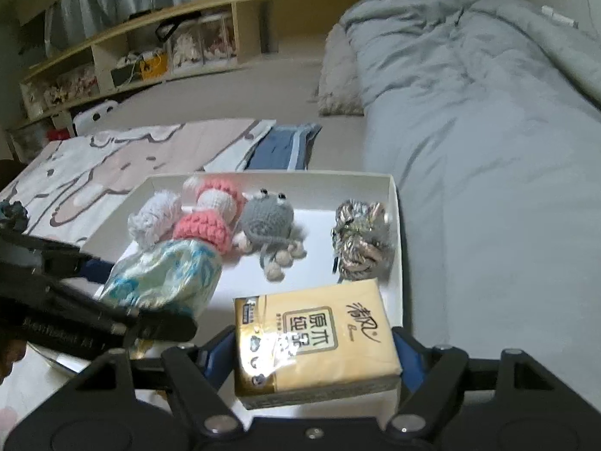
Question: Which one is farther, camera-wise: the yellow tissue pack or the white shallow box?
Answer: white shallow box

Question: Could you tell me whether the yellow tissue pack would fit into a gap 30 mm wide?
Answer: No

